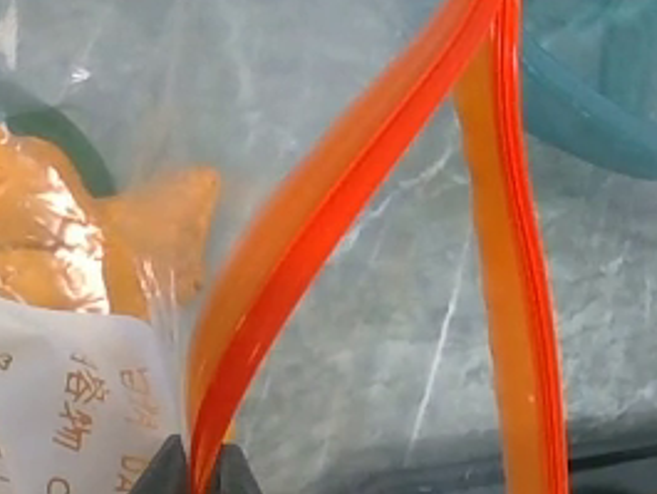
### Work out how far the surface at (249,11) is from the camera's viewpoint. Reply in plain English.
Seen from the camera, the surface at (249,11) lies at a depth of 0.374 m.

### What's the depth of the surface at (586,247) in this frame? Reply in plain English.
The surface at (586,247) has a depth from the camera of 0.480 m.

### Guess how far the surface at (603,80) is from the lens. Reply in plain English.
The depth of the surface at (603,80) is 0.500 m.

